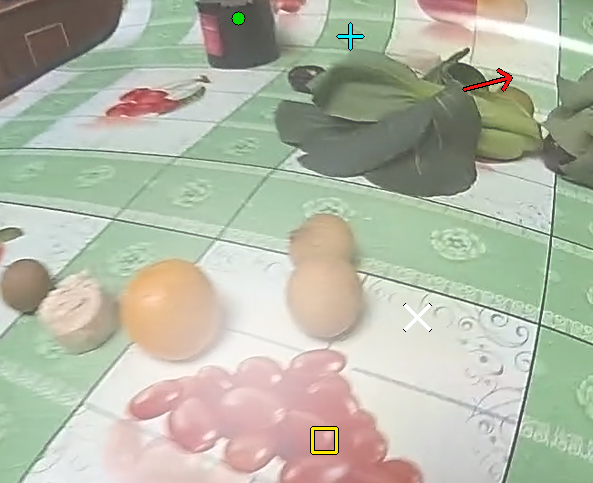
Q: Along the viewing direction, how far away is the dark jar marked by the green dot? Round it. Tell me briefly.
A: 40 centimetres.
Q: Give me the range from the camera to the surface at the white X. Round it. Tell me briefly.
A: 20 centimetres.
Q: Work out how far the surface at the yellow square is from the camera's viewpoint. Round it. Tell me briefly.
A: 16 centimetres from the camera.
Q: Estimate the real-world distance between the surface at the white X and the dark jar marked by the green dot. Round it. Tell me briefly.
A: Around 29 centimetres.
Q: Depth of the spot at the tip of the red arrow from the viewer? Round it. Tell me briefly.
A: Estimated at 39 centimetres.
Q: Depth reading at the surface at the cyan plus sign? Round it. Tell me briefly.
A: It's about 45 centimetres away.
